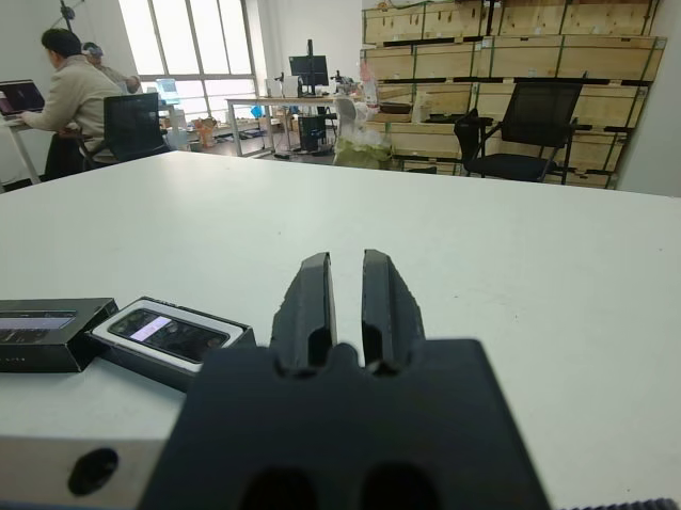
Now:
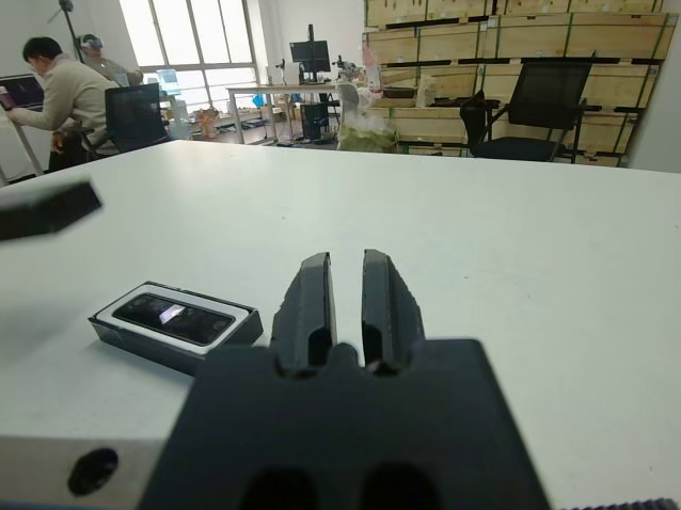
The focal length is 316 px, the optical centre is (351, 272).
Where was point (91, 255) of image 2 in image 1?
[86, 267]
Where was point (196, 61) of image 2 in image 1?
[196, 71]
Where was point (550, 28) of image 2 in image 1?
[542, 49]
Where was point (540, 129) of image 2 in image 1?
[532, 147]
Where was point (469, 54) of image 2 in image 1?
[463, 73]
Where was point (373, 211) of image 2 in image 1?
[367, 228]
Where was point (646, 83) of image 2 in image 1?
[635, 104]
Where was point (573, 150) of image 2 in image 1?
[564, 168]
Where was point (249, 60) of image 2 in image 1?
[248, 72]
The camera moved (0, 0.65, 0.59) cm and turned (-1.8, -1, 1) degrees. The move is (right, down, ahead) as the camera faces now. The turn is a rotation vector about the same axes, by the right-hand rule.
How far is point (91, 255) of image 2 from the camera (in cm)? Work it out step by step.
In image 1: (86, 267)
Lens distortion: small
Without the rotation = (86, 267) rotated by (1.8, 1, -1) degrees = (95, 262)
Disparity in y = 262 − 255 = 7 px, too small to triangulate
Depth by eye ≈ 33.9 cm
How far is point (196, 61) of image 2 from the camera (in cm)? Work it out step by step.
In image 1: (196, 71)
Lens distortion: small
Without the rotation = (196, 71) rotated by (1.8, 1, -1) degrees = (196, 61)
Disparity in x = 196 − 196 = 0 px, too small to triangulate
Depth by eye ≈ 423.1 cm
